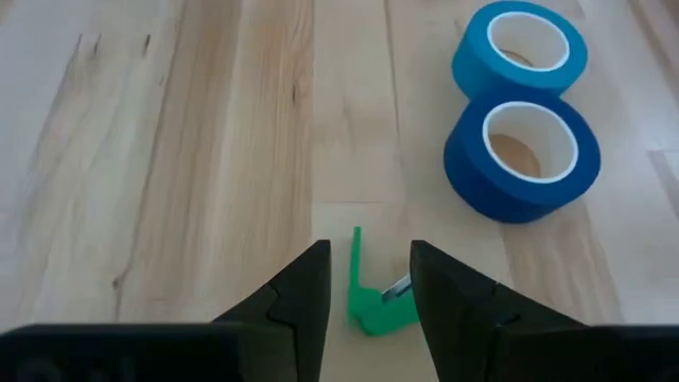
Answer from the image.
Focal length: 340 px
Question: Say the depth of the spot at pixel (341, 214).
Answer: 15.7 centimetres

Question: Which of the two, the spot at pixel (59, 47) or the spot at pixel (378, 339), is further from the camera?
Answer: the spot at pixel (59, 47)

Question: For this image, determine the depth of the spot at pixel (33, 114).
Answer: 16.8 centimetres

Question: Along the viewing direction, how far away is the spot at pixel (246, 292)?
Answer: 14.1 centimetres

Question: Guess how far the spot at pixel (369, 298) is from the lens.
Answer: 13.7 centimetres

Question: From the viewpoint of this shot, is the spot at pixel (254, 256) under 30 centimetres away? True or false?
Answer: true

